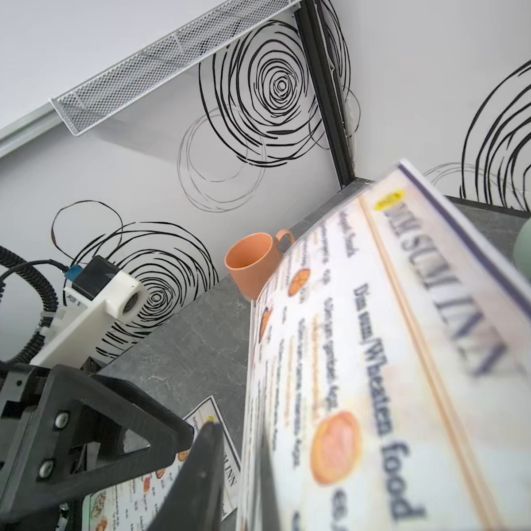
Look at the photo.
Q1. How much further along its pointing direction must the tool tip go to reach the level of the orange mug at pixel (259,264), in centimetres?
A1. 35.2

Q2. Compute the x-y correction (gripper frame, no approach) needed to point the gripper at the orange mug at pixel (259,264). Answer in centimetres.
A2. right 1.1, then down 11.8

